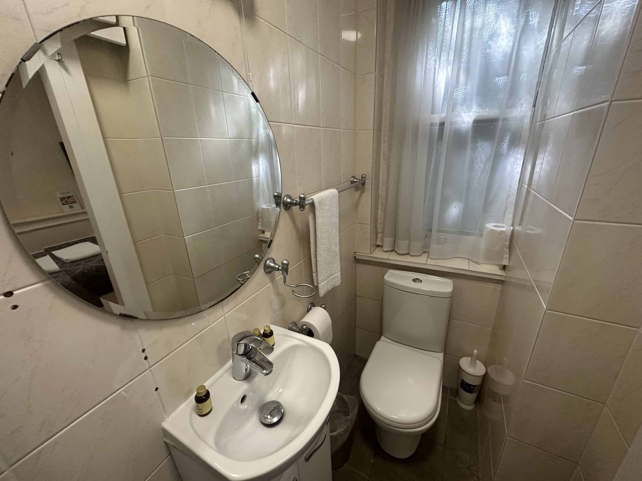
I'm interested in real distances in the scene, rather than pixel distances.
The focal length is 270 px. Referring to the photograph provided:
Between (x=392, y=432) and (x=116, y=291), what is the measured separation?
1197 millimetres

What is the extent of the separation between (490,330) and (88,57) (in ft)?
6.08

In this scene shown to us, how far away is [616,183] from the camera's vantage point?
2.14 feet

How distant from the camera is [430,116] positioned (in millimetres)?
1385

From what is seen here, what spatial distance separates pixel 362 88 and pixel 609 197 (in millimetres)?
1137

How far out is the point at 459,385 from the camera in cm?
163

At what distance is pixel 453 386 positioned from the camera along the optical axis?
170cm

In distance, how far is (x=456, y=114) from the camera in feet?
4.45

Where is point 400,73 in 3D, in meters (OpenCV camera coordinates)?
(0.41, -0.87, 1.38)

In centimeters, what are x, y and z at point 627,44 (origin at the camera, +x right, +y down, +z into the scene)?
(68, -44, 59)

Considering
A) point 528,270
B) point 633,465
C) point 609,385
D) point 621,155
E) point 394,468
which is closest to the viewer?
point 633,465

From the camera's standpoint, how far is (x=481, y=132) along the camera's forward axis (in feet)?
4.40

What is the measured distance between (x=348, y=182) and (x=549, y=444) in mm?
1338

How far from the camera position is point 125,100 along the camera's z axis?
0.54 metres

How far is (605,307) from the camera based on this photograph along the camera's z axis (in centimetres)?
73

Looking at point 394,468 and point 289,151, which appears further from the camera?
point 394,468

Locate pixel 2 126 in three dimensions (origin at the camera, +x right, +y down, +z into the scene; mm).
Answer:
(-480, -171, 401)

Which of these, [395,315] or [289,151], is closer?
[289,151]

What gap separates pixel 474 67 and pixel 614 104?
829 millimetres

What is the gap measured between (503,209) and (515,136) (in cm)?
35

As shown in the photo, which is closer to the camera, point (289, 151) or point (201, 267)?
point (201, 267)

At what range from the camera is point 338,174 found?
135 centimetres

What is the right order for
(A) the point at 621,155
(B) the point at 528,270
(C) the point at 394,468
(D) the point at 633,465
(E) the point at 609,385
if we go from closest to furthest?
(D) the point at 633,465 < (A) the point at 621,155 < (E) the point at 609,385 < (B) the point at 528,270 < (C) the point at 394,468
